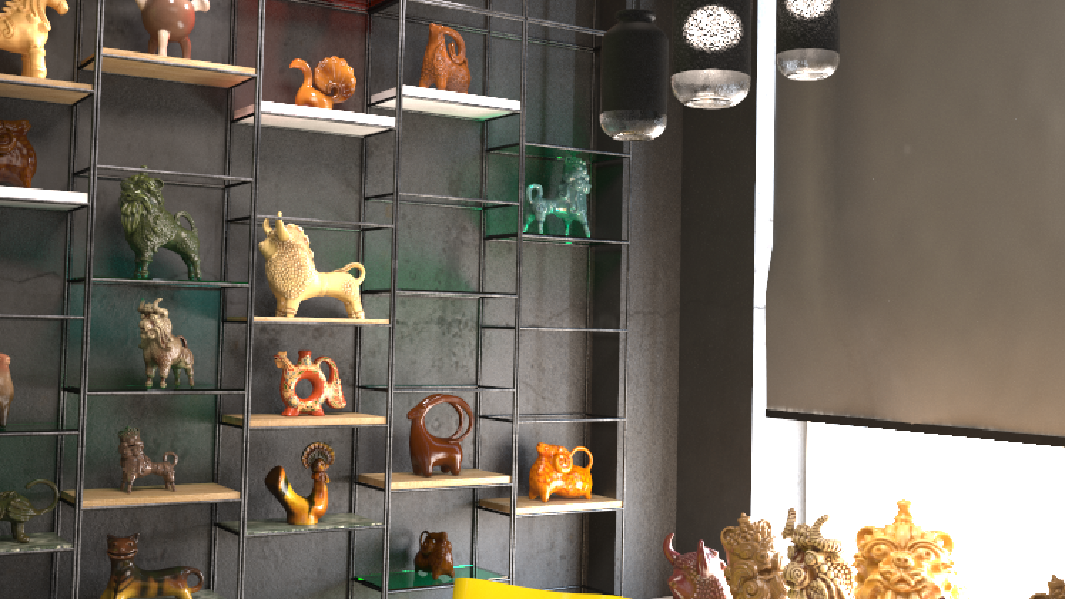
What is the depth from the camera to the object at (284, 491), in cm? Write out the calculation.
Edge pixels: (311, 443), (311, 525)
Real size parallel to the image plane ≈ 27.5 cm
Apparent size = 525 - 443 = 82 px
Focal length ≈ 1260 px
Distance = focal length × real size / apparent size = 1260 × 27.5 / 82 = 422.6 cm
